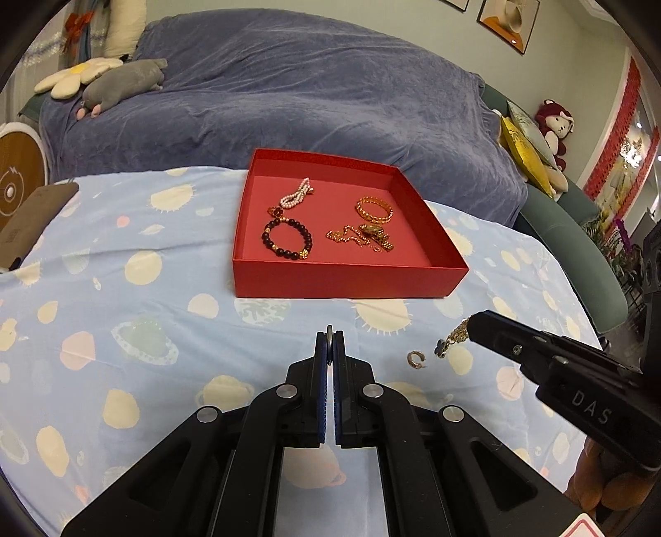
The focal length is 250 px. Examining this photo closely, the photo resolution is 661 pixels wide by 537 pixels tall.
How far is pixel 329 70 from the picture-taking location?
34.26 inches

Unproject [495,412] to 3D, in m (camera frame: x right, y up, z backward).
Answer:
(0.171, -0.140, -0.200)

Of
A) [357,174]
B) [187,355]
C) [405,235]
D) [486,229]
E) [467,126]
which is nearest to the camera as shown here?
[187,355]

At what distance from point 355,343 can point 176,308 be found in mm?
166

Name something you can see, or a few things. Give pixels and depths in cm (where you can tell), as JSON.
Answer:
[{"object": "red tray", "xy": [347, 282], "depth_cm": 23.3}, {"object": "gold chain", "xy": [451, 339]}, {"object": "ring", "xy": [329, 330]}]

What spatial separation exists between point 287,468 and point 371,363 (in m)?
0.12

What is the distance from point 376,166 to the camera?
1.301 feet

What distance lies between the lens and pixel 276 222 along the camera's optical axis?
30.3cm

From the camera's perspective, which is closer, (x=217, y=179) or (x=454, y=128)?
(x=217, y=179)

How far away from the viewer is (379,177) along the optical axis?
41.3cm

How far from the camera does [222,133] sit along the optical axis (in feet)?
2.14

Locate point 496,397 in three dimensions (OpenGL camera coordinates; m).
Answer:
(0.177, -0.128, -0.213)

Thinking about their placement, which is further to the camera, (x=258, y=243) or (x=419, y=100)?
(x=419, y=100)

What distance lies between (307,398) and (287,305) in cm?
16.0

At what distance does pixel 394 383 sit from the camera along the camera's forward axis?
20.5 cm

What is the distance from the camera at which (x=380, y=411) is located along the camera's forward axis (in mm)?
69

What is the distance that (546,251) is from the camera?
20.30 inches

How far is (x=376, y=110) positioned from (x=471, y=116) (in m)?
0.65
